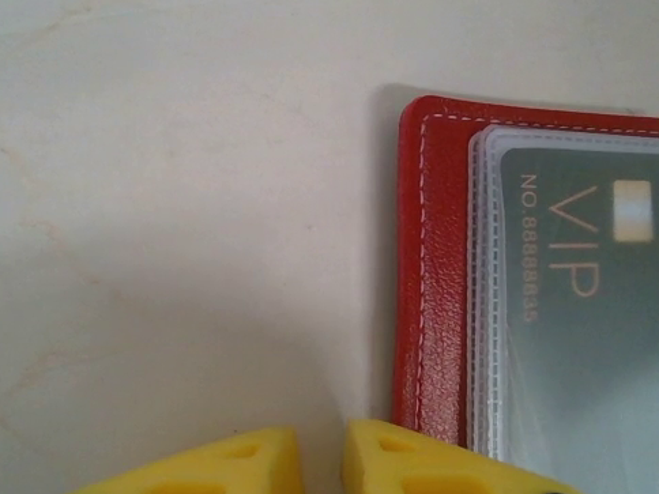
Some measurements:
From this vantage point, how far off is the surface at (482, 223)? ~8.7 cm
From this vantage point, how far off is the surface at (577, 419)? ~9.1 cm
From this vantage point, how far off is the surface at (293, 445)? ~8.5 cm
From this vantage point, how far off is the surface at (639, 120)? ~10.1 cm
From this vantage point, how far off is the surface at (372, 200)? ~9.0 cm
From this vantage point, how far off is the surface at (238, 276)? ~8.4 cm
